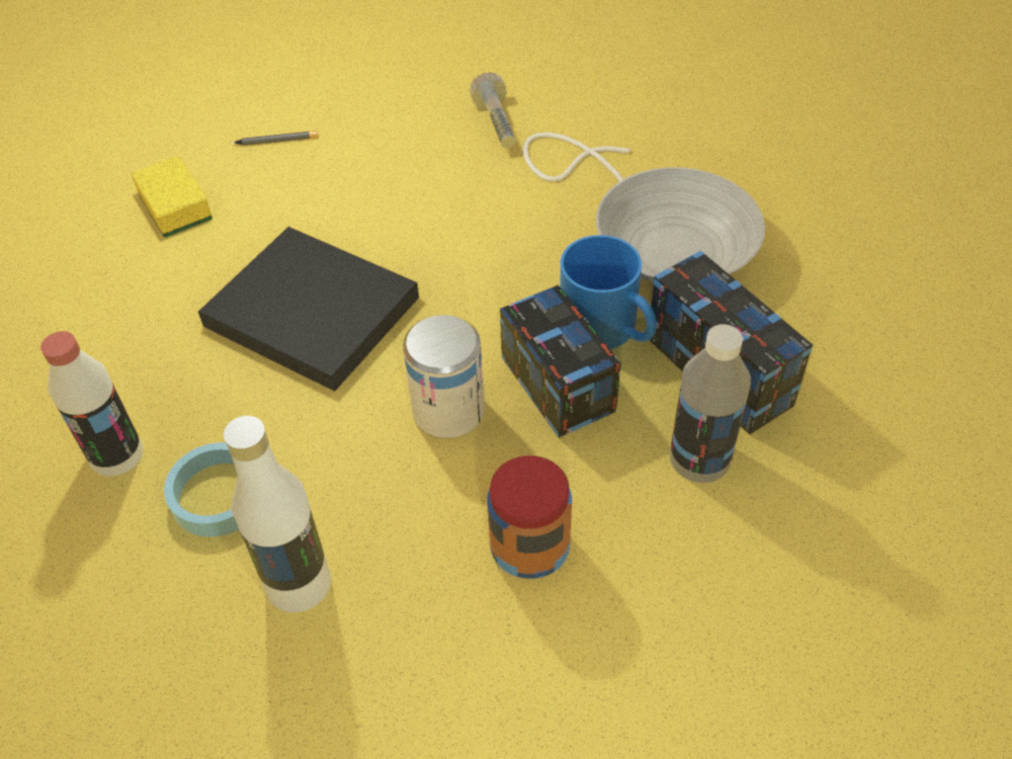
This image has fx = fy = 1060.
Q: Range to the bottle at column 711, row 407? A rough figure will do.
A: 94 cm
Q: Range to the surface at column 473, row 125? A rough figure will do.
A: 139 cm
Q: Range to the jar at column 530, row 517? A rough figure will do.
A: 89 cm
Q: Range to the box at column 310, row 306? A rough figure will do.
A: 115 cm
Q: Range to the surface at column 679, row 297? A rough figure will do.
A: 105 cm
Q: Range to the surface at column 754, row 8? A rough figure will do.
A: 155 cm
Q: depth from camera for the surface at column 678, row 273
A rough figure will do.
A: 107 cm
Q: depth of the surface at column 296, row 279
A rough figure will do.
A: 118 cm
